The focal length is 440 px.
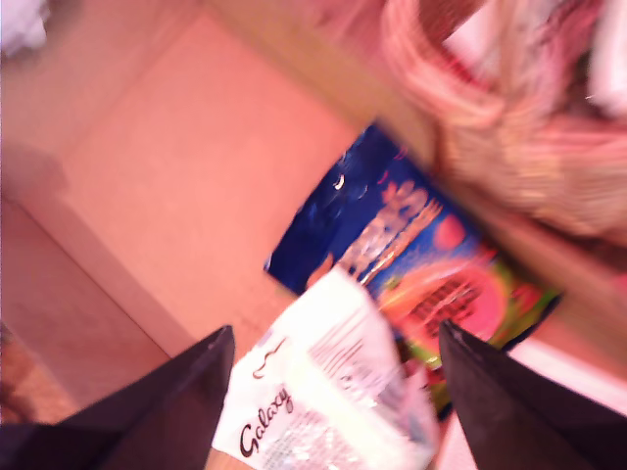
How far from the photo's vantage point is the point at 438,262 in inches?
10.17

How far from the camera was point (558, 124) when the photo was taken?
0.205 m

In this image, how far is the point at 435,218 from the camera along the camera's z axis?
0.261 meters

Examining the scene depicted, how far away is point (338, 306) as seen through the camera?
9.87 inches

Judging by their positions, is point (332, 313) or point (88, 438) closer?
point (88, 438)

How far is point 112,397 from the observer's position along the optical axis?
3.58 inches

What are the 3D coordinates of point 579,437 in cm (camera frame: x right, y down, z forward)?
(4.1, 3.1, 7.0)

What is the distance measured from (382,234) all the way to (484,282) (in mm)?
64

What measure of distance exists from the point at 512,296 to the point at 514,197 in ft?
0.183

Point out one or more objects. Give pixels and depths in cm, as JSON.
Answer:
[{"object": "silver-white bag", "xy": [327, 392], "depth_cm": 24.2}, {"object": "dark blue bag", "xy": [412, 254], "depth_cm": 26.1}]

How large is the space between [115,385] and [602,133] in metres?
0.288

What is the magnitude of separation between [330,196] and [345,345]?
90mm

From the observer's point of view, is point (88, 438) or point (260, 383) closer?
point (88, 438)

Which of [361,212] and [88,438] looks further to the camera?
[361,212]

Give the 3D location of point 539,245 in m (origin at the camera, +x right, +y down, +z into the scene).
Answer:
(0.118, 0.003, 0.241)

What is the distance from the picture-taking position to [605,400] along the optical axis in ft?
0.814

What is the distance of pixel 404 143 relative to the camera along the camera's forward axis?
0.286 m

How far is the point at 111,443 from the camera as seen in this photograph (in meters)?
0.073
